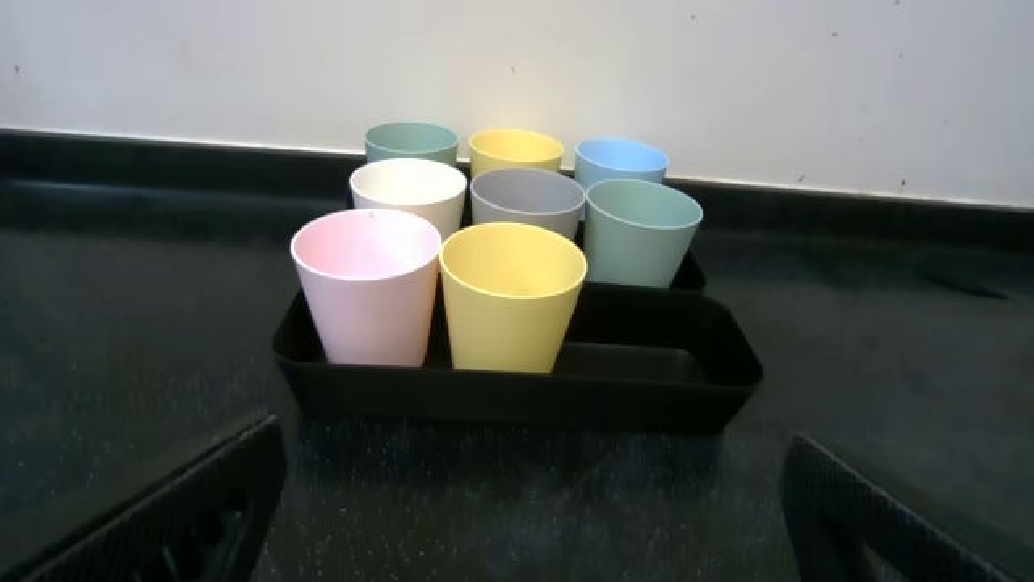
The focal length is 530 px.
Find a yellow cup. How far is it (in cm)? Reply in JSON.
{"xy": [514, 267], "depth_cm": 30.0}
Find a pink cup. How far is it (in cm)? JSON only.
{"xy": [364, 251], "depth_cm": 30.5}
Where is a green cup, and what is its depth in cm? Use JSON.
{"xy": [626, 261], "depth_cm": 33.3}
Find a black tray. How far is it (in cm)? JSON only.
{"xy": [658, 366], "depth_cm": 33.9}
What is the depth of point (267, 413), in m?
0.281
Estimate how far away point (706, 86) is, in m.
0.449
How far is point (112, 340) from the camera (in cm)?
32.3
